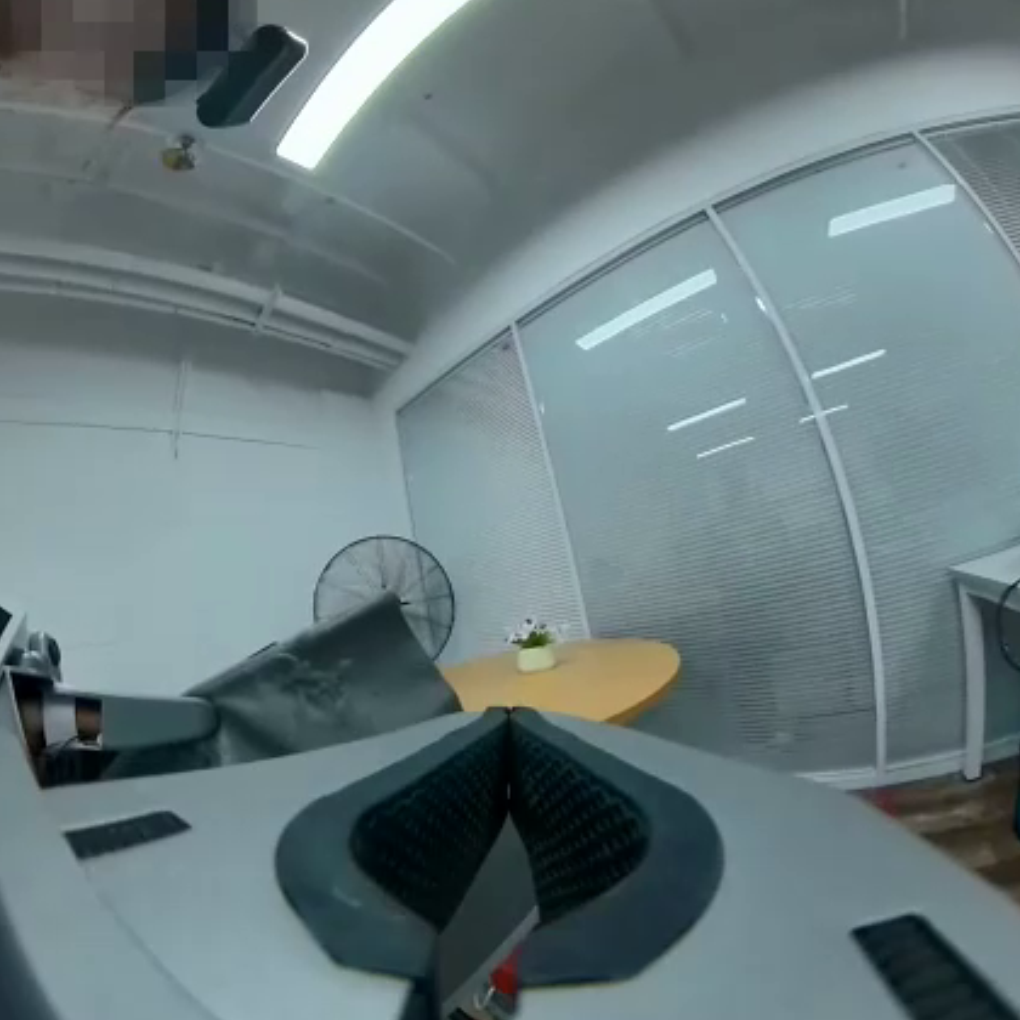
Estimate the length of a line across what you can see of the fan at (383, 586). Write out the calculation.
True size ≈ 75.7 cm
Opposite edges: (326, 568), (454, 609)
Size in the image = √((454 - 326)² + (609 - 568)²) = 134 px
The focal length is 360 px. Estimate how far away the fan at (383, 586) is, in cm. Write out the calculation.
Depth = focal length · true size / size in the image = 360 · 75.7 / 134 = 203.4 cm
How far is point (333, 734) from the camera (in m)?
0.223
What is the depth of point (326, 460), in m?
2.191
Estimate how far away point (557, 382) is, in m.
1.667
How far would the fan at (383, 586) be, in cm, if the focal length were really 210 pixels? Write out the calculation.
Depth = focal length · true size / size in the image = 210 · 75.7 / 134 = 118.6 cm
